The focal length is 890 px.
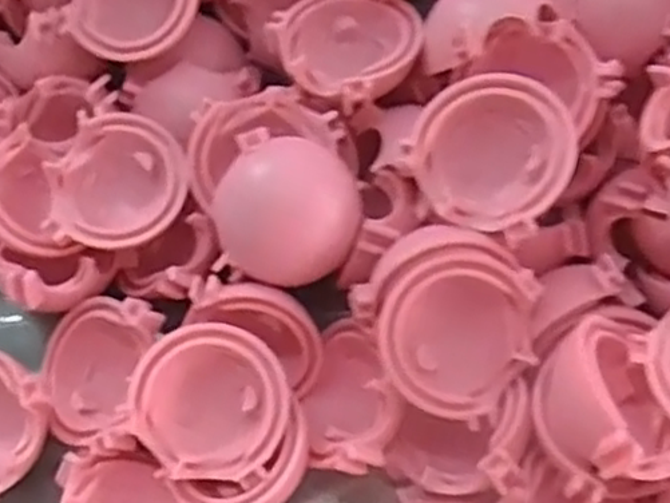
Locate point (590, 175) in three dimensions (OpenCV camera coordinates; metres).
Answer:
(0.052, -0.015, 0.184)

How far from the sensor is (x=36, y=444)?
0.577 ft

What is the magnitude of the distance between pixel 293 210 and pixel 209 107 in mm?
29

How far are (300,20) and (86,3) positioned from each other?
0.05 metres

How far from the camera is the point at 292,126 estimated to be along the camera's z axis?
0.608ft

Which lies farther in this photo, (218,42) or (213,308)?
(218,42)

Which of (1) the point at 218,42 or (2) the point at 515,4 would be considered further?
(1) the point at 218,42

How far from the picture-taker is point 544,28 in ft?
0.58

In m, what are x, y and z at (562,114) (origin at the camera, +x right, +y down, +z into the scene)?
(0.041, -0.025, 0.163)

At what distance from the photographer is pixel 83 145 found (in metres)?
0.19

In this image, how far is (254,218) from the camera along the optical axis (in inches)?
6.83

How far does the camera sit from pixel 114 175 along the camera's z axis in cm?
19.4

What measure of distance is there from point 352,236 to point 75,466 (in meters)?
0.07

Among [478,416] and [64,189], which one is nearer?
[478,416]

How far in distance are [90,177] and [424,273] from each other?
77 mm

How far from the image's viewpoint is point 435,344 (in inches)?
6.66

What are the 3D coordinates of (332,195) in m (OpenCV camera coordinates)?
(-0.001, -0.011, 0.175)

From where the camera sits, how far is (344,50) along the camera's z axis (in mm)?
199

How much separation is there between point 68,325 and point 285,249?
0.172 feet

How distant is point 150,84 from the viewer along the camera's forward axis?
0.638ft

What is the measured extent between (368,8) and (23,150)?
3.22 inches
